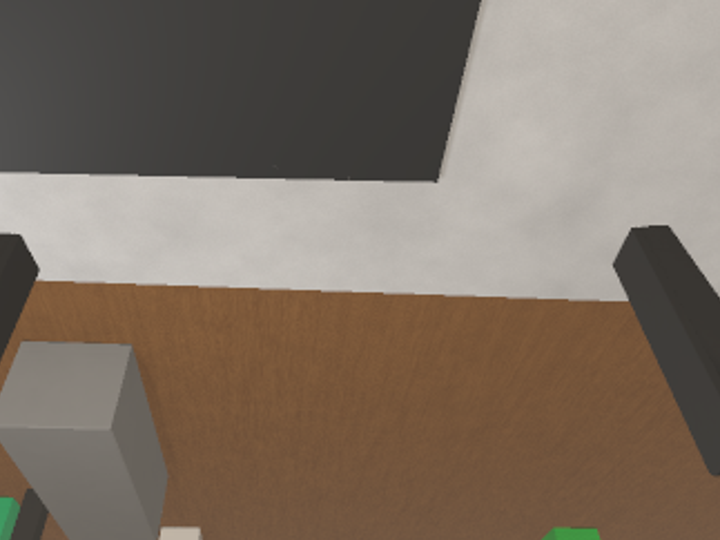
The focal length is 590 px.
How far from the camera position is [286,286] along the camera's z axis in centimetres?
26.8

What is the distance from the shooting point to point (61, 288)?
1.34 m

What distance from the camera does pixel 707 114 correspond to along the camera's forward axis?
0.672 feet

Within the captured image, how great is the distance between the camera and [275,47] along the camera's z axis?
0.561ft

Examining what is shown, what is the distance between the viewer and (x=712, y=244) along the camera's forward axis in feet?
0.85

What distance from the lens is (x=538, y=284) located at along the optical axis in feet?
0.91

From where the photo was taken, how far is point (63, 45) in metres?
0.17
